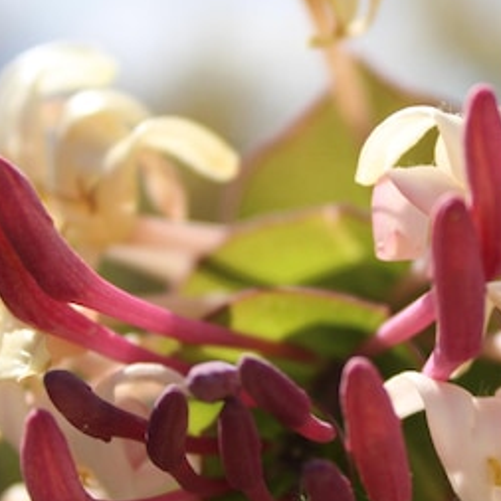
How much distance separates the camera from the unopened bud at pixel (375, 438)?
Answer: about 181 mm
Can you tell how far the pink flower bud at pixel (492, 183) is from the camera?
Answer: about 182 mm
Range to the green leaf at pixel (300, 254)?
Answer: about 231 mm
camera to the spot at pixel (286, 349) distance pls
Answer: about 217 mm
